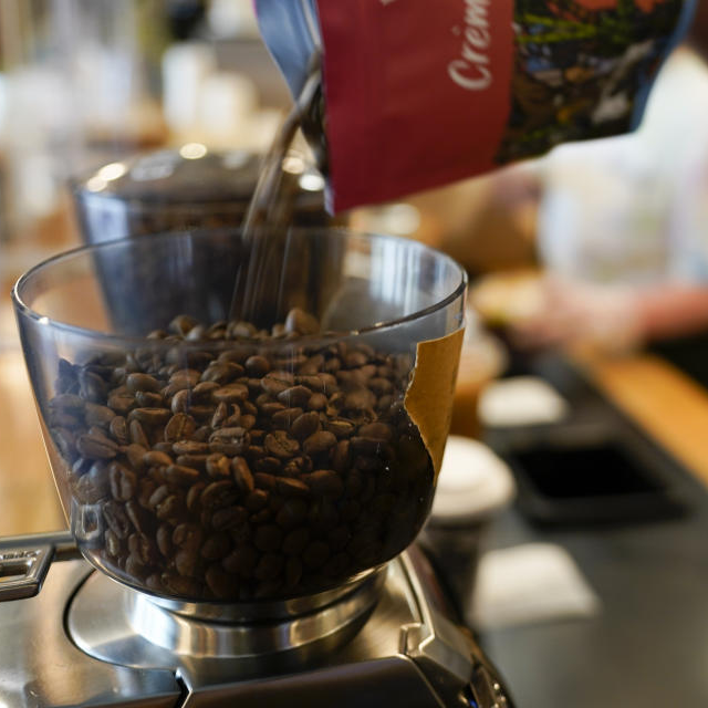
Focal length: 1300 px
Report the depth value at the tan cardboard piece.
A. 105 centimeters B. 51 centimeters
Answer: B
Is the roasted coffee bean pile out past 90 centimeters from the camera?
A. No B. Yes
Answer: A
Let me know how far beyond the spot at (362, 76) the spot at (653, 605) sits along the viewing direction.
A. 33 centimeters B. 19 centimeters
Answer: B
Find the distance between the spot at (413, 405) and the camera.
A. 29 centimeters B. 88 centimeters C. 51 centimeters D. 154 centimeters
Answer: C
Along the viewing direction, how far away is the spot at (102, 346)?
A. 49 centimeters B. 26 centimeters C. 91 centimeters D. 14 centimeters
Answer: A
